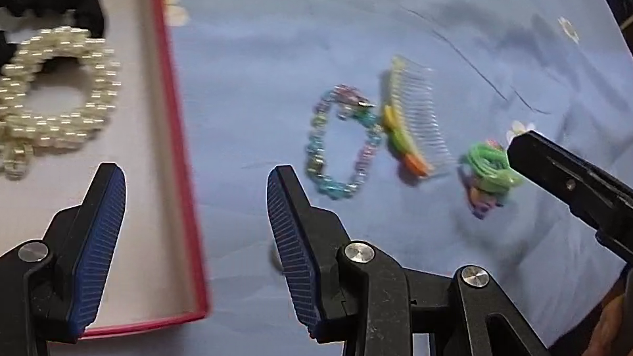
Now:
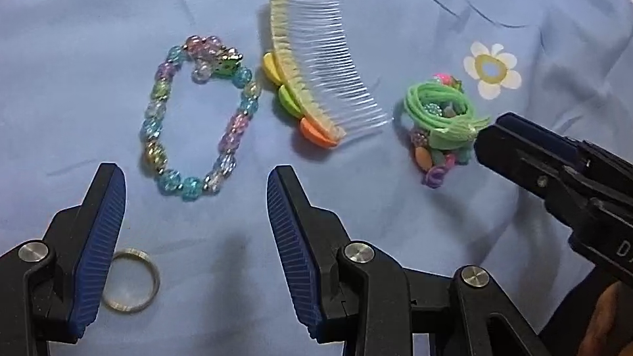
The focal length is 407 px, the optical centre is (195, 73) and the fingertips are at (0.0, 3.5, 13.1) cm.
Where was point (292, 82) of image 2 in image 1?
[402, 128]
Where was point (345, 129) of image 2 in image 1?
[429, 167]
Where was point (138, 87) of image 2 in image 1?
[304, 115]
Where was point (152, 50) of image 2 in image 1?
[310, 89]
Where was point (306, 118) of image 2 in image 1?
[410, 155]
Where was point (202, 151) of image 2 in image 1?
[344, 167]
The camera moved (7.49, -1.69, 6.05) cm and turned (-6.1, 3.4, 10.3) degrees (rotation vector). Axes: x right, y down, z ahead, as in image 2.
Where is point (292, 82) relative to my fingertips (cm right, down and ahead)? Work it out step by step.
Same point in image 1: (402, 128)
Lens distortion: too large to triangulate
Depth by eye ~ 17.9 cm
Right of the camera = (x - centre x) * depth / focal length = (292 - 195) * 17.9 / 407 = 4.3 cm
Down from the camera = (y - centre y) * depth / focal length = (82 - 73) * 17.9 / 407 = 0.4 cm
Offset = (right, down, depth) - fingertips = (4.3, 0.4, 17.9) - (0.0, 3.5, 13.1) = (4.3, -3.1, 4.8) cm
Between the fingers? no
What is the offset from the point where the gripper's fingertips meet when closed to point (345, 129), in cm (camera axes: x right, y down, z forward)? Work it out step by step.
Same point in image 1: (429, 167)
Lens distortion: too large to triangulate
Depth by eye ~ 18.1 cm
Right of the camera ~ 7.0 cm
Down from the camera ~ 2.6 cm
Offset = (right, down, depth) - fingertips = (7.0, 2.6, 18.1) - (0.0, 3.5, 13.1) = (7.0, -0.9, 5.0) cm
Between the fingers? no
